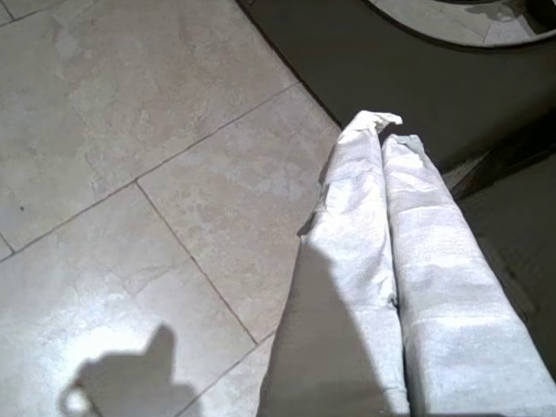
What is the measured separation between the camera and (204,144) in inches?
40.75

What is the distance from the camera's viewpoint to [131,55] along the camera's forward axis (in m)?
1.043

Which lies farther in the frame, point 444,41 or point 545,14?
point 444,41

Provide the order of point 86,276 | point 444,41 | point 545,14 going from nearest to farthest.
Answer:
point 545,14 → point 444,41 → point 86,276

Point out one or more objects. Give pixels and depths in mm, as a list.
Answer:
- floor [34, 161]: 949 mm

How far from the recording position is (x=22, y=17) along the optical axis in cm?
100.6

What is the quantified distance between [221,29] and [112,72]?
0.229 metres

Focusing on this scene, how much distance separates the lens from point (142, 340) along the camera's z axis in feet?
3.014

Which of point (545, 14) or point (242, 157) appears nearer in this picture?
point (545, 14)

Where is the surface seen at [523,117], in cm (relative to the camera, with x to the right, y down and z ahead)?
(35.6, -13.2, 78.5)

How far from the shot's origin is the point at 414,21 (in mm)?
780

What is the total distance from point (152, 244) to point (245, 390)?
0.283 meters

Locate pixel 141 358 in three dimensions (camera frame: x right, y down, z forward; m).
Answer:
(-0.210, 0.231, 0.911)

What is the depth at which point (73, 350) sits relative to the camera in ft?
2.915

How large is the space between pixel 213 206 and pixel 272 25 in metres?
0.366

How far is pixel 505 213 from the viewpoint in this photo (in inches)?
35.39

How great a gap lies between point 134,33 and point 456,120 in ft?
1.998

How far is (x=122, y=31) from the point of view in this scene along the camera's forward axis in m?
1.051
